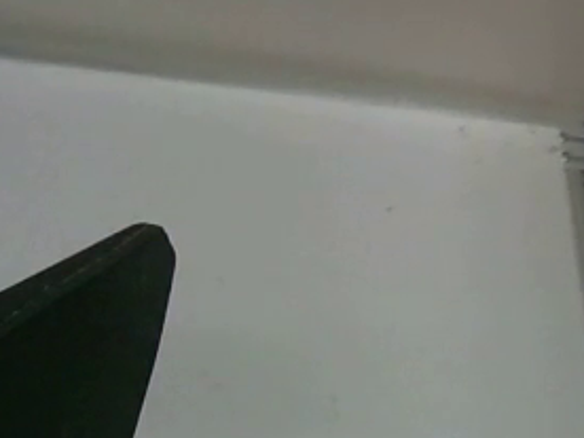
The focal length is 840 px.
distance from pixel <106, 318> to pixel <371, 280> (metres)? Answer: about 0.64 m
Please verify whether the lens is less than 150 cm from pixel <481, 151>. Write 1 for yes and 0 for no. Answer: 1
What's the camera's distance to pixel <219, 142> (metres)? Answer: about 0.85 m
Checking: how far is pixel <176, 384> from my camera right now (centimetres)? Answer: about 70 cm
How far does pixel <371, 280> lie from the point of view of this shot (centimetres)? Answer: about 76 cm
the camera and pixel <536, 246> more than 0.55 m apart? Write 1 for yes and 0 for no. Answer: 1
